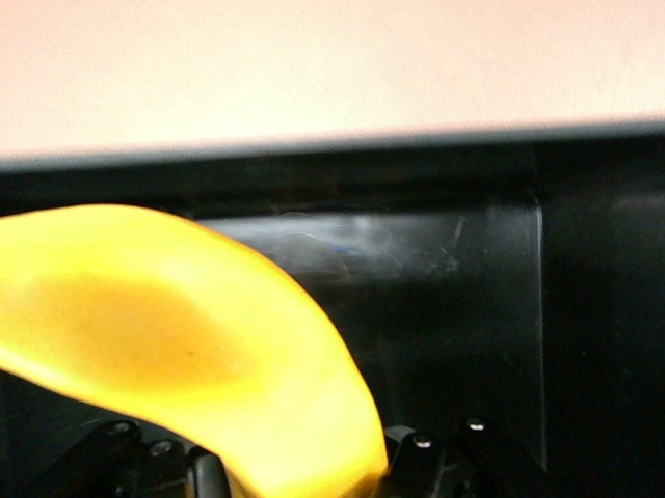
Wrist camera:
Need depth of the spot at pixel [469, 208] from the camera. Use centimetres.

20.3 cm

I need to know: is the spot at pixel [129, 455] nearer the camera than the spot at pixel [472, 50] is? Write 1 for yes and 0 for no.

1

How far does the camera sit from the glossy box floor at [458, 310]? Use centimetres.

20.7 cm

what depth is the spot at pixel [224, 364] at
Use centimetres.

9.1 cm

Hey, which is nearer the camera, the spot at pixel [194, 404] or the spot at pixel [605, 393]?

The spot at pixel [194, 404]

What distance is the spot at pixel [282, 134] from the camera at? Use centimetres.

20.7 cm

Q: distance between the spot at pixel [194, 404] and the glossy box floor at [458, 310]? Use centimetres.

15.0 cm

